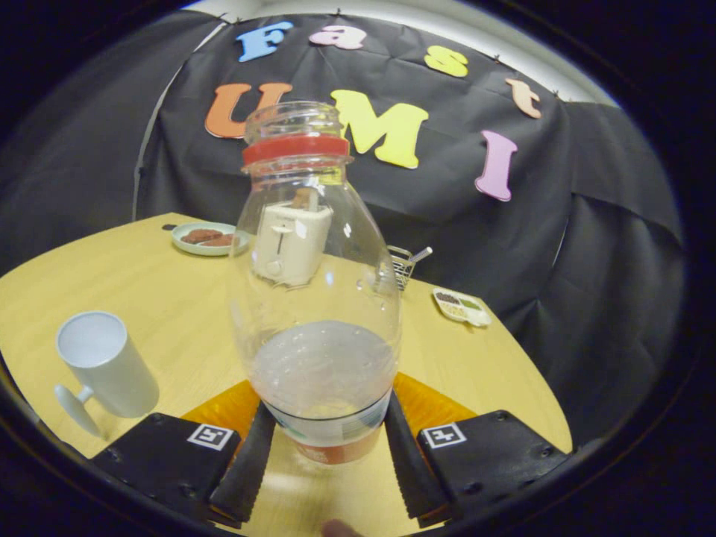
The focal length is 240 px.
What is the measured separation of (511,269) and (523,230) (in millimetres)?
178

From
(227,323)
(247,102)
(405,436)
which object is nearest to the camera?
(405,436)

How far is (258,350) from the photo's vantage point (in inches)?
3.09

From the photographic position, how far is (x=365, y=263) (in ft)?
0.264

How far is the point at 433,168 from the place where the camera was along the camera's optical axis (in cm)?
71.5

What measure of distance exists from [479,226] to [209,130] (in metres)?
1.076

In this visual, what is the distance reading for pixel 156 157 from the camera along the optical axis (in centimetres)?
68.6

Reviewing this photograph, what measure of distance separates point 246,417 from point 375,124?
0.872m

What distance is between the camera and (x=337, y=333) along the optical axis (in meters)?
0.078

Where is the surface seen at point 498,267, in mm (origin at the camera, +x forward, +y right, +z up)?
(799, 522, 10)

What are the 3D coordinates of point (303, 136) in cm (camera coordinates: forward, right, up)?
(6.9, -1.7, 5.1)

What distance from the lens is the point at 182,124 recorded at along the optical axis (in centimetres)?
64.8

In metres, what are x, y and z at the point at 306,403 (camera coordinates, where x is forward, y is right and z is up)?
(0.081, -0.019, -0.061)

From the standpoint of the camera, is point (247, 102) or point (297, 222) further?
point (247, 102)

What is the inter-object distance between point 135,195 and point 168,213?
0.266 metres

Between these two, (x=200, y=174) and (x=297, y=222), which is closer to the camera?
(x=297, y=222)

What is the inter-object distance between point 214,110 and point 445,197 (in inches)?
37.78

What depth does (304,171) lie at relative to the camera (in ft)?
0.241

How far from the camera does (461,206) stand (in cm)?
74.5

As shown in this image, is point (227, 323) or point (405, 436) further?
point (227, 323)

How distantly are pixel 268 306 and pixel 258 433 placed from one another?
68 millimetres

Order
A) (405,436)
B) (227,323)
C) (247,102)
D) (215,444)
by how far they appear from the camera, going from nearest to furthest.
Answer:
(215,444) < (405,436) < (227,323) < (247,102)

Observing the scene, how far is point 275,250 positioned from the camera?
0.237ft
